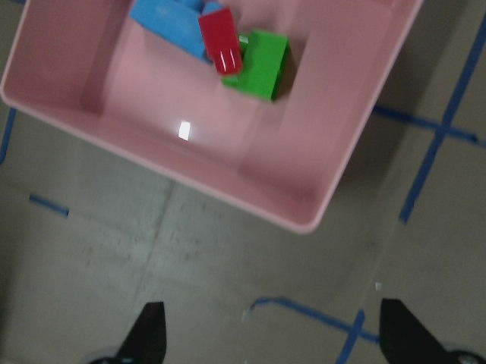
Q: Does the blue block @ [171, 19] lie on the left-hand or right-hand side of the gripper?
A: The blue block @ [171, 19]? left.
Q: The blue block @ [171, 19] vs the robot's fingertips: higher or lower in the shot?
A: The blue block @ [171, 19] is higher in the shot.
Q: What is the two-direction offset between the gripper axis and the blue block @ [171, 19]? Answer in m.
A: It's 0.088 m left and 0.201 m up.
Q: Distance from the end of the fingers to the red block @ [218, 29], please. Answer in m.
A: My estimate: 0.270 m.
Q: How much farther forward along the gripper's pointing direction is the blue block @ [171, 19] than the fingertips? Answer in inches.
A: 8.8 in from the fingertips.
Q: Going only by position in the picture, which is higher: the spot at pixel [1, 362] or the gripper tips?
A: In the picture, the gripper tips appear higher than the spot at pixel [1, 362].
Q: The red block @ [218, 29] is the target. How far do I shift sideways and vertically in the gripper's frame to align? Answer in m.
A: The gripper should go 0.037 m left and 0.182 m up.
